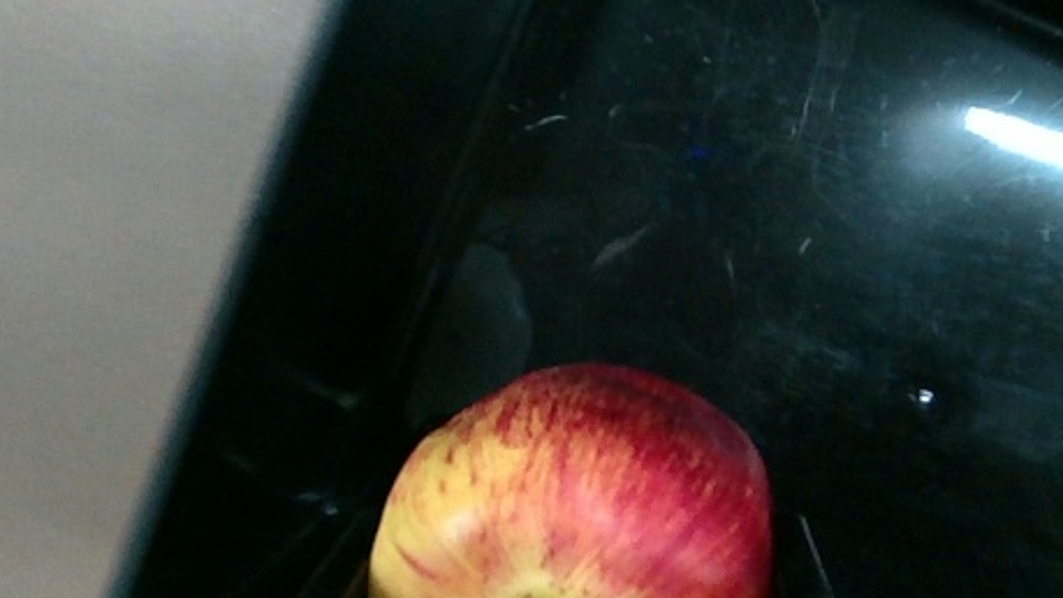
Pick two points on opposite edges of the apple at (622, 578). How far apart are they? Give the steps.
Physical span ≈ 6.0 cm
Edges: (369, 578), (770, 578)
Span in pixels = 770 - 369 = 401 px
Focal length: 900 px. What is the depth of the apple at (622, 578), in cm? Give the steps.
Depth = focal length × physical span / span in pixels = 900 × 6.0 / 401 = 13.5 cm
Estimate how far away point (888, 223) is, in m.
0.253
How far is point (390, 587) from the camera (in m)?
0.133
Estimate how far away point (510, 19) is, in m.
0.253
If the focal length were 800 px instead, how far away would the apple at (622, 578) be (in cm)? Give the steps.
Depth = focal length × physical span / span in pixels = 800 × 6.0 / 401 = 12.0 cm
